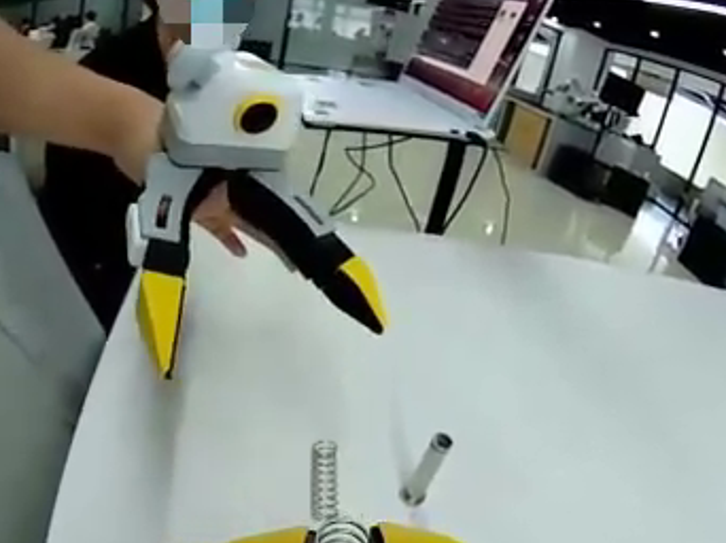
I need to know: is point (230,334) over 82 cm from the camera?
No
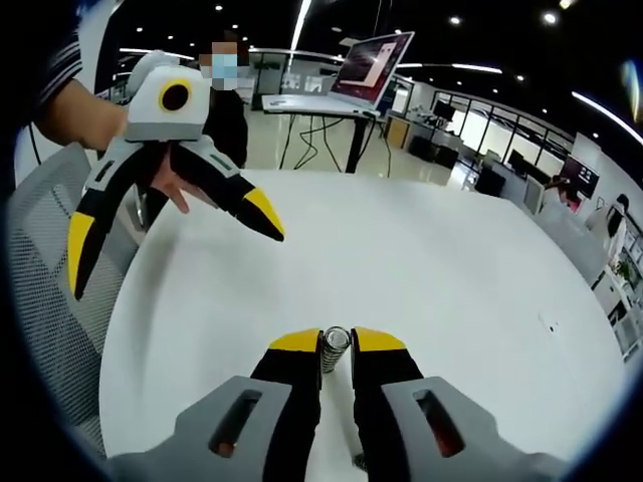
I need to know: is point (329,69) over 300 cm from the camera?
Yes
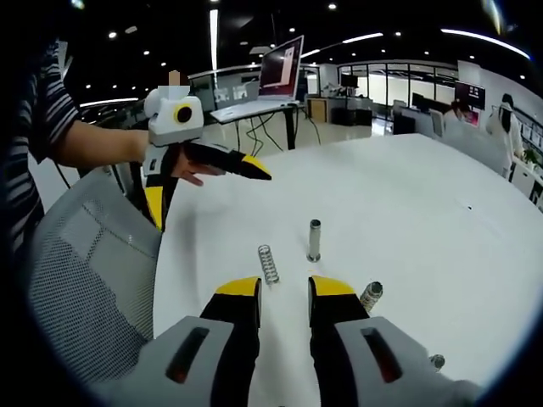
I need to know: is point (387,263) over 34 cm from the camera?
No
